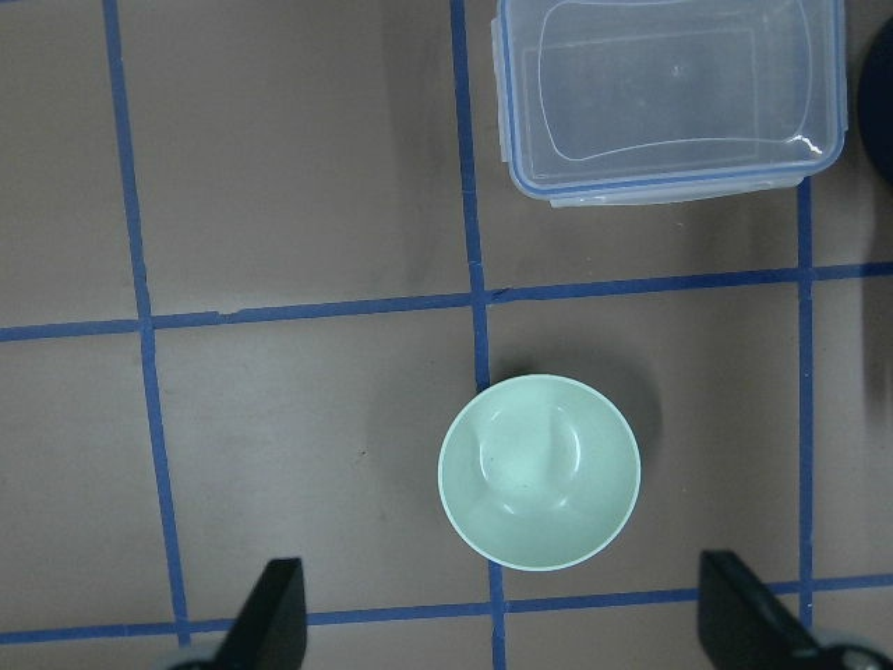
the green bowl span across = 134 mm
